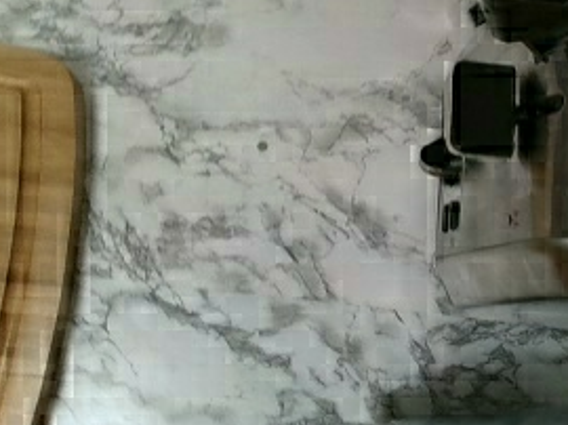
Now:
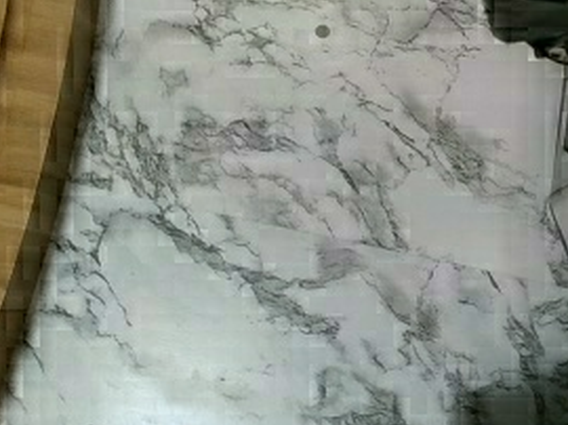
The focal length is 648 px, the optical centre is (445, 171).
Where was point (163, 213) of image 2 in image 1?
[153, 291]
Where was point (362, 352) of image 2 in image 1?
[309, 376]
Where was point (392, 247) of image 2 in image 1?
[325, 299]
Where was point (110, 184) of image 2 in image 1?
[110, 273]
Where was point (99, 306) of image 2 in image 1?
[112, 363]
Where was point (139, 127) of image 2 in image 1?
[129, 229]
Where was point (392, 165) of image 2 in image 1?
[321, 240]
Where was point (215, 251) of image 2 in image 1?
[195, 315]
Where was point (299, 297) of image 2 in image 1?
[260, 342]
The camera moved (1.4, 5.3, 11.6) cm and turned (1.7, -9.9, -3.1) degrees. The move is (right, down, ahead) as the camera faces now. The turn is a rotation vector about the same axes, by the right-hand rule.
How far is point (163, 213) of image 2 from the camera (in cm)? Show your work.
In image 1: (153, 291)
Lens distortion: small
Without the rotation = (153, 291) rotated by (-1.7, 9.9, 3.1) degrees = (272, 291)
Shift in x = 272 − 163 = 109 px
Pixels from centre = 272 − 445 = -173 px
Depth = (focal length × move right − pixels from centre × move ahead) / shift = (648 × 1.4 − (-173) × 11.6) / 109 = (907.2 − (-2006.8)) / 109 = 2914 / 109 = 26.7 cm
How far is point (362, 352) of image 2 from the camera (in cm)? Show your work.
In image 1: (309, 376)
Lens distortion: small
Without the rotation = (309, 376) rotated by (-1.7, 9.9, 3.1) degrees = (411, 388)
Shift in x = 411 − 362 = 49 px
Pixels from centre = 411 − 445 = -34 px
Depth = (focal length × move right − pixels from centre × move ahead) / shift = (648 × 1.4 − (-34) × 11.6) / 49 = (907.2 − (-394.4)) / 49 = 1301.6 / 49 = 26.6 cm
